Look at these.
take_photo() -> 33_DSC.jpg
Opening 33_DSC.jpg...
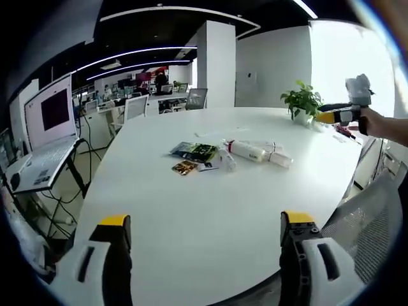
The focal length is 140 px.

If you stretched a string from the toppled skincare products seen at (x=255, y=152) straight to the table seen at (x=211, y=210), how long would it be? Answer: 24.7 centimetres
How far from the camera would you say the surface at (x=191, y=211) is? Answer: 26.9 centimetres
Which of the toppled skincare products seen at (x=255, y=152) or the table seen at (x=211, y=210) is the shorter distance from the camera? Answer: the table
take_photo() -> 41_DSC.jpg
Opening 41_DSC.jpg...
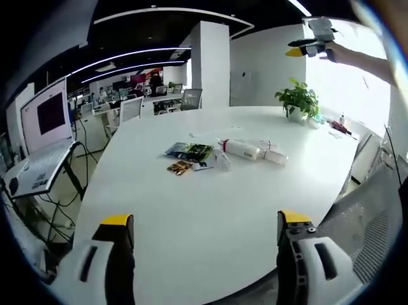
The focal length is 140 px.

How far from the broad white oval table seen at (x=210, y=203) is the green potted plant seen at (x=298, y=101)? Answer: 99.8 centimetres
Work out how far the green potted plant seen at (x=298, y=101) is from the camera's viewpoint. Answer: 80.2 centimetres
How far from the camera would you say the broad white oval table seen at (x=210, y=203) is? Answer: 28.8 centimetres
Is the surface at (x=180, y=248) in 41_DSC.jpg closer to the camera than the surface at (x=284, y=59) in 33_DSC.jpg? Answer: yes
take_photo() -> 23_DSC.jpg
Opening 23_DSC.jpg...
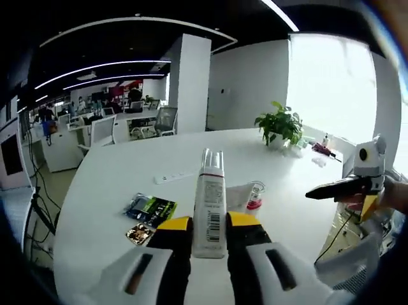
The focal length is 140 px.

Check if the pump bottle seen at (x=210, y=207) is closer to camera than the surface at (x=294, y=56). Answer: yes
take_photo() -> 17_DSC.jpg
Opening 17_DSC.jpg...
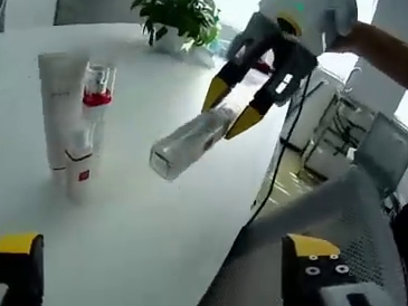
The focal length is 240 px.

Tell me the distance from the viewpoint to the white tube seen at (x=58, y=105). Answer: 21.7 centimetres
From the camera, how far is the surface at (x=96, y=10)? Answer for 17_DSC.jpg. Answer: 256.5 centimetres
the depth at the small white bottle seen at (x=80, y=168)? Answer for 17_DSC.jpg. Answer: 24.4 centimetres
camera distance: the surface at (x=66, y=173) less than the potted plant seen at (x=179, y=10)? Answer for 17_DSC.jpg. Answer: yes
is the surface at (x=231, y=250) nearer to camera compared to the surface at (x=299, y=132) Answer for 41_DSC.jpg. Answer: yes
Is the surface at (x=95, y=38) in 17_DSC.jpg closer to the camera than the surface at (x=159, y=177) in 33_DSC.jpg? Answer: no
